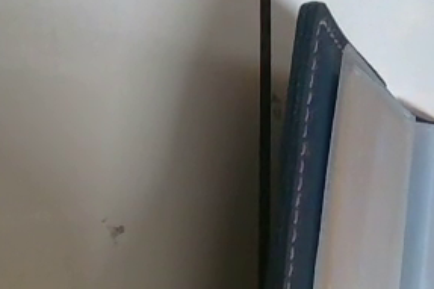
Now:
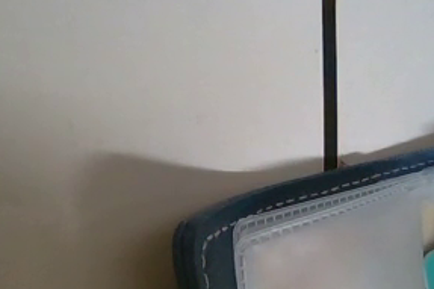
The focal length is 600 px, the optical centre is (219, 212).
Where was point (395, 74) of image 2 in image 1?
hidden
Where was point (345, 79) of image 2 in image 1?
[278, 24]
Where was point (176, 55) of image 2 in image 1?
out of view
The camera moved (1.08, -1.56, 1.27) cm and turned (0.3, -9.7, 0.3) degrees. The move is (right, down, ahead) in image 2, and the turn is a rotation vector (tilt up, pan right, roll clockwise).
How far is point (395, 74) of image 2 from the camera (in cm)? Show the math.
Match in image 1: hidden, so can't triangulate
Depth ≈ 12.8 cm
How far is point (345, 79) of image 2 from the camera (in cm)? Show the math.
Match in image 1: (278, 24)
Lens distortion: small
With the camera's turn undone = (278, 24) rotated by (-0.3, 9.7, -0.3) degrees = (382, 21)
Parallax in y = 21 − 79 = -58 px
Pixels from centre = 21 − 212 = -191 px
Depth = (focal length × move down − pixels from centre × move ahead) / parallax = (600 × (-1.56) − (-191) × 1.27) / (-58) = (-936 − (-242.57)) / (-58) = -693.43 / (-58) = 12.0 cm
